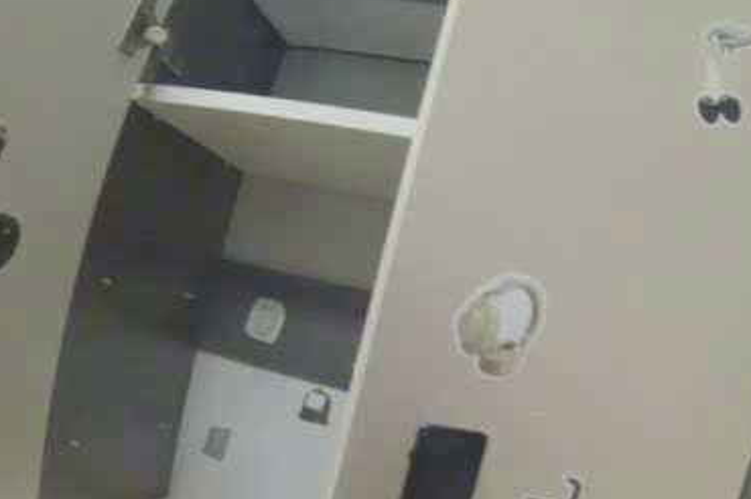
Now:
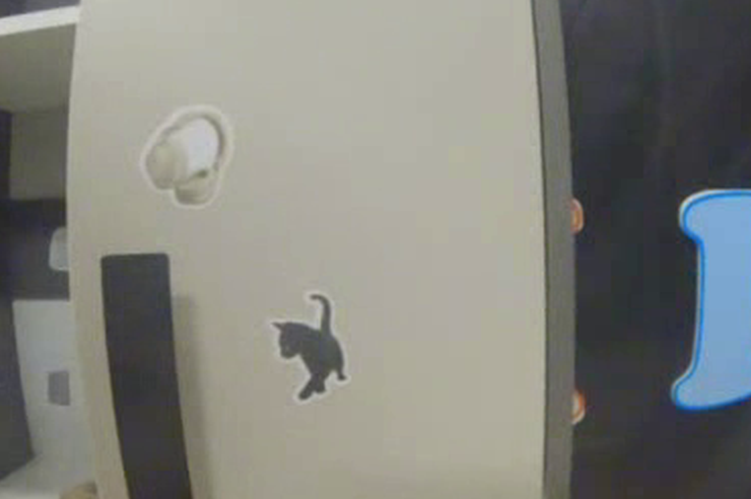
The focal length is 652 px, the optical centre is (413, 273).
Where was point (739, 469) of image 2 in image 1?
out of view
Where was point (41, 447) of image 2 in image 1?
[178, 489]
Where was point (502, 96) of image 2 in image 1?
out of view
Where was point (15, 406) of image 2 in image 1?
[167, 448]
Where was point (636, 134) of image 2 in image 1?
out of view
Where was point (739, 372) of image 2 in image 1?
out of view
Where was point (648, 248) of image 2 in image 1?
out of view
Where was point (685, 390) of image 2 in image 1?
out of view
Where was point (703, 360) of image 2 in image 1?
out of view
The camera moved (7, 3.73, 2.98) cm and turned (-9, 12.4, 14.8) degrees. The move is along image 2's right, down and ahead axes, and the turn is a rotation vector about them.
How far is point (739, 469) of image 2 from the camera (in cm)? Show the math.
Same point in image 1: out of view, so can't triangulate
Estimated depth ~ 76.9 cm
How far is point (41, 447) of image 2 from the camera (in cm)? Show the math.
Same point in image 1: (178, 489)
Lens distortion: too large to triangulate
Estimated depth ~ 65.6 cm
